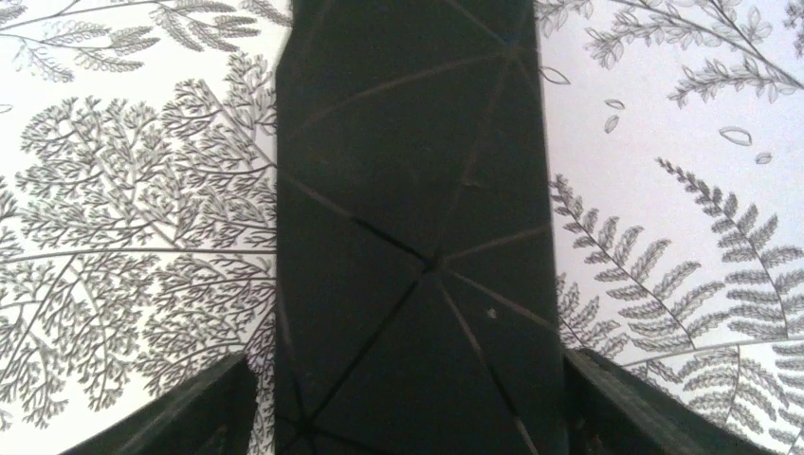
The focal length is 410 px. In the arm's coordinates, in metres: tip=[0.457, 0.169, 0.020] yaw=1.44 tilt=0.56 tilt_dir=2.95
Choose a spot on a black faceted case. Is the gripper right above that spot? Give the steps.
Black faceted case: at (418, 190)
Spot straight below the gripper: (411, 375)
Error right in the picture ≈ 0.002 m
Error up in the picture ≈ 0.043 m
Picture right, in the arm's axes = (cos(yaw), sin(yaw)) = (cos(1.44), sin(1.44)) = (0.130, 0.991)
Picture up, in the arm's axes = (-sin(yaw), cos(yaw)) = (-0.991, 0.130)
Move = error right * picture right + error up * picture up = 0.002 * (0.130, 0.991) + 0.043 * (-0.991, 0.130) = (-0.042, 0.008) m
New position = tip + move = (0.457, 0.169) + (-0.042, 0.008) = (0.415, 0.177) m
Distance to move = sqrt((-0.042)^2 + 0.008^2) = 0.043 m
Lined up (within 0.02 m)? 0.043 >= 0.02, so no
